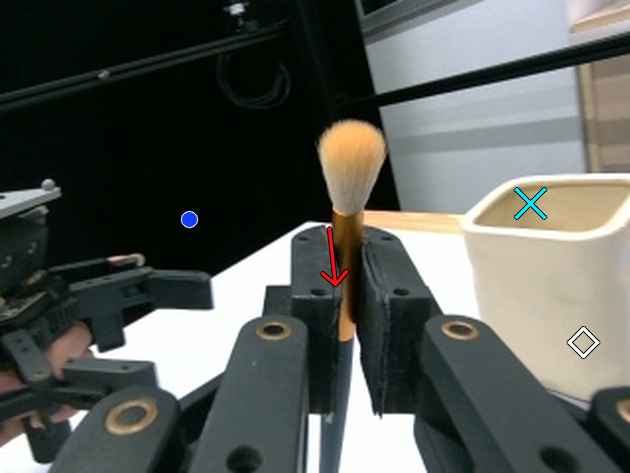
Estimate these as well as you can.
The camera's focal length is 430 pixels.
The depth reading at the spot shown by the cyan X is twenty-eight centimetres.
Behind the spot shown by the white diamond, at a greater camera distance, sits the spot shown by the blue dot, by one hundred twenty-two centimetres.
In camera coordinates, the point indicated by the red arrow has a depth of eight centimetres.
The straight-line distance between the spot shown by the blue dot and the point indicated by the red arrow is one hundred forty-two centimetres.
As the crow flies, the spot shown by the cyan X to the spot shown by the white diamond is ten centimetres.
